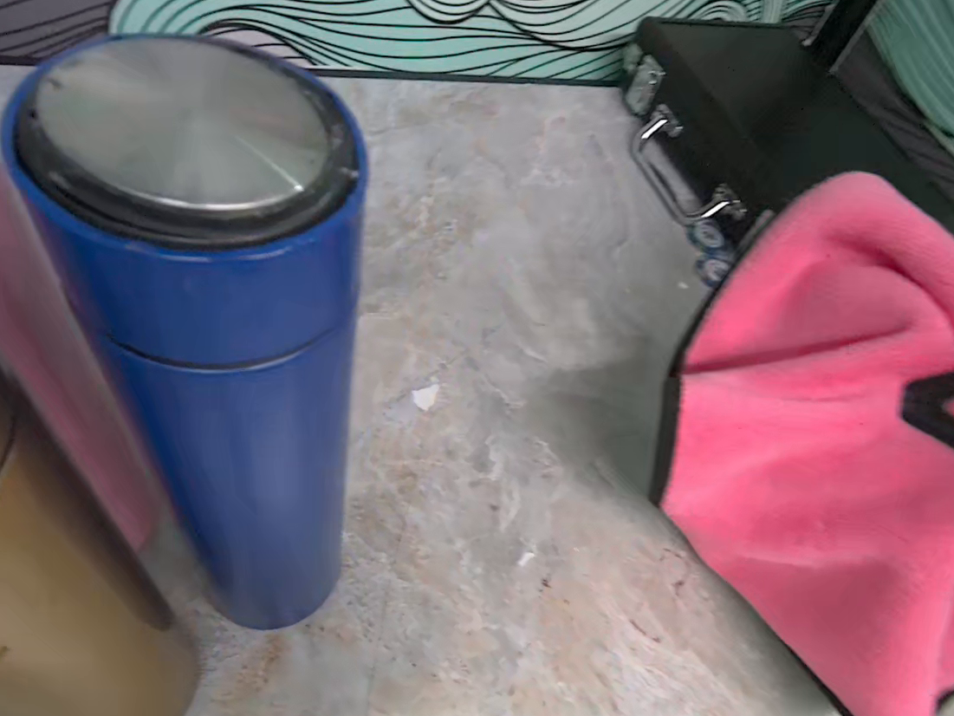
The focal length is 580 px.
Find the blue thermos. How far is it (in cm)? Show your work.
Location: (223, 364)
Endpoints: (110, 371), (360, 252)
Size in the image = sqrt((360 - 110)**2 + (371 - 252)**2) = 277 px
True size ~ 5.9 cm
Depth = focal length * true size / size in the image = 580 * 5.9 / 277 = 12.4 cm
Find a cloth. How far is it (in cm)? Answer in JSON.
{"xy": [835, 470], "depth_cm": 27.8}
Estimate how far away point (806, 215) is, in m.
0.263
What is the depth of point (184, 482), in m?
0.164
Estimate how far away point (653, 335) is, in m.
0.443
